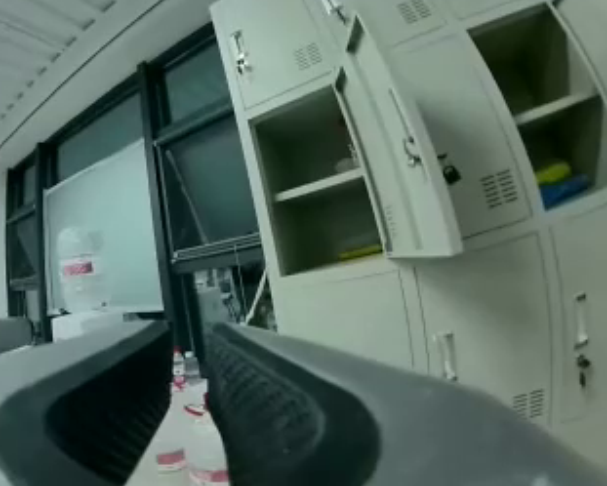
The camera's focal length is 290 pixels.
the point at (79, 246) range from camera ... 1.274 m
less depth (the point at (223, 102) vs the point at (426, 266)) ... the point at (426, 266)
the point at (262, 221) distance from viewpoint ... 0.754 m
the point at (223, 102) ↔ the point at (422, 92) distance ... 1.250 m
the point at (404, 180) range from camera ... 0.536 m
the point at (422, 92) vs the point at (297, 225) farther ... the point at (297, 225)
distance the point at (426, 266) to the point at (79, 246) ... 1.545 m
